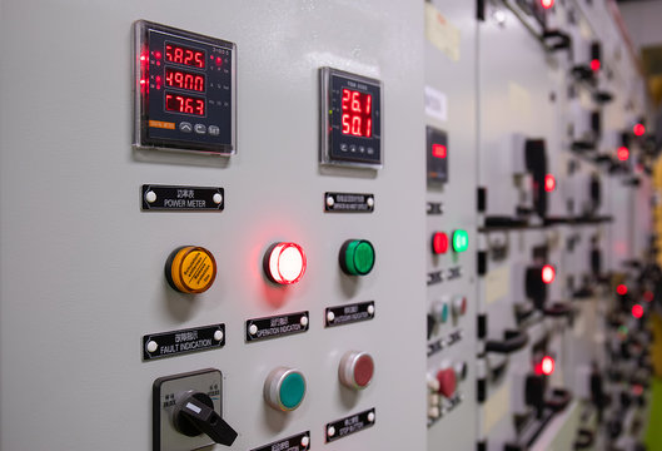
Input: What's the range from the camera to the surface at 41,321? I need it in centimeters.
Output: 42.5 centimeters
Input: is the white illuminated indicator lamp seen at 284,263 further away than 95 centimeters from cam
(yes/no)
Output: No
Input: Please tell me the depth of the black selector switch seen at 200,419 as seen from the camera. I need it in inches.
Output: 18.4 inches
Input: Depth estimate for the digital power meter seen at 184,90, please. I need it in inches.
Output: 18.9 inches
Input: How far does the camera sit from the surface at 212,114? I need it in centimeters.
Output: 49.1 centimeters
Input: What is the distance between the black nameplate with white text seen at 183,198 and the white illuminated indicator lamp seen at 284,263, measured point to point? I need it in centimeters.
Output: 8.3 centimeters
